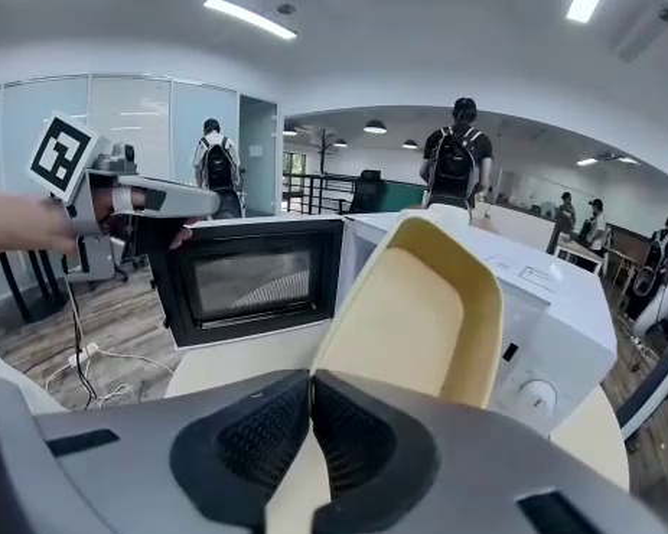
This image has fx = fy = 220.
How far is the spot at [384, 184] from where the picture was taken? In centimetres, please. I'd say 316.5 centimetres.
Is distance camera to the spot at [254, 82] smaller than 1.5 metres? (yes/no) no
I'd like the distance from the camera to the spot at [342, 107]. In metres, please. It's about 3.113 metres away.
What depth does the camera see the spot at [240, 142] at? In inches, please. 153.1 inches or so.
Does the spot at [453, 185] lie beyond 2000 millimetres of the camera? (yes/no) no
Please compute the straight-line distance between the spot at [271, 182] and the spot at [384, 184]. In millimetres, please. I'd say 2212 millimetres.
